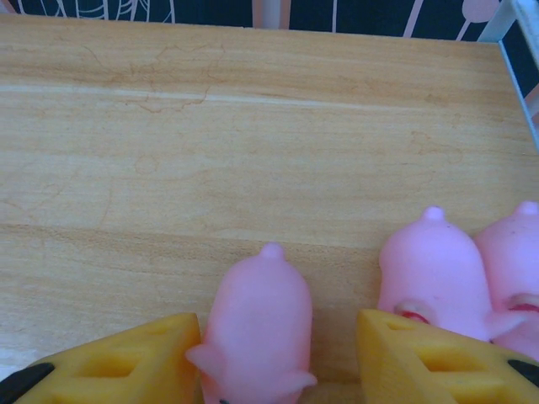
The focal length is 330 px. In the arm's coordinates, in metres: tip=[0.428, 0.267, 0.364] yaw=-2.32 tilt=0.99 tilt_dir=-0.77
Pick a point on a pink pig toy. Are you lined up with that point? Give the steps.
Pink pig toy: pixel (253, 353)
Spot straight below the gripper: (276, 328)
Gap right in the picture ≈ -0.005 m
Gap up in the picture ≈ -0.008 m
Picture right, in the arm's axes = (cos(yaw), sin(yaw)) = (cos(-2.32), sin(-2.32)) = (-0.681, -0.732)
Picture up, in the arm's axes = (-sin(yaw), cos(yaw)) = (0.732, -0.681)
Move = gap right · picture right + gap up · picture up = -0.005 · (-0.681, -0.732) + (-0.008) · (0.732, -0.681) = (-0.002, 0.009) m
New position = tip + move = (0.428, 0.267) + (-0.002, 0.009) = (0.426, 0.276) m
Length of the move = √((-0.002)² + 0.009²) = 0.009 m
Lined up (within 0.02 m)? 0.009 < 0.02, so yes
